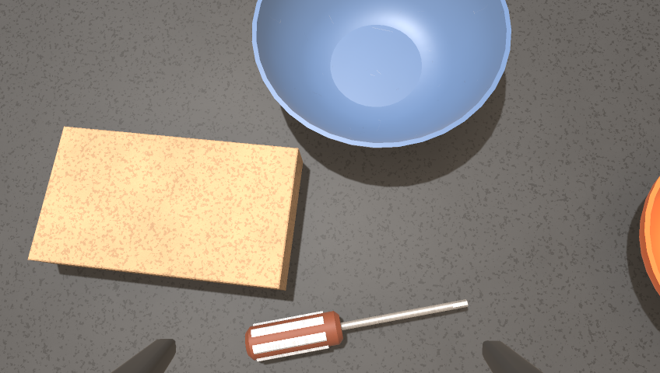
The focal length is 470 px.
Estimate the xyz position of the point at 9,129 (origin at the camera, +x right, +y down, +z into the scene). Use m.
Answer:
(-0.247, -0.044, 0.362)

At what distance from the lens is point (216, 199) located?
1.008ft

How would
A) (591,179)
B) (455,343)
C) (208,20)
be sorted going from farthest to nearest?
(208,20), (591,179), (455,343)

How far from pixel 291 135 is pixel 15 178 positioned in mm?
210

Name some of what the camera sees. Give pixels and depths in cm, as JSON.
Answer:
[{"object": "bowl", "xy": [381, 64], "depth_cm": 35.8}, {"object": "screwdriver", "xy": [317, 331], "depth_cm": 29.3}, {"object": "box", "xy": [170, 207], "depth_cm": 30.7}]

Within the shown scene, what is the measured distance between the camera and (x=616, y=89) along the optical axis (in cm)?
34.8

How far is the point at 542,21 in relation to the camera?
1.199 ft

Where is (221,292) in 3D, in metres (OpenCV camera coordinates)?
(-0.075, 0.073, 0.324)

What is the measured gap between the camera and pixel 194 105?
14.19 inches

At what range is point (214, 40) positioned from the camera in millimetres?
374

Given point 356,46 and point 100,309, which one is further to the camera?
point 356,46

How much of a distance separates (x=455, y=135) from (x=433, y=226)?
7.0cm

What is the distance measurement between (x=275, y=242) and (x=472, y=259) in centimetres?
13.5

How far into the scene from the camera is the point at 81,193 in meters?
0.31

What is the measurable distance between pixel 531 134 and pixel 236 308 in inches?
9.64

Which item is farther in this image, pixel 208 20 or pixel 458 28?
pixel 208 20

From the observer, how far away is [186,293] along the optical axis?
324 millimetres

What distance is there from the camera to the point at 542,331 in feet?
1.01
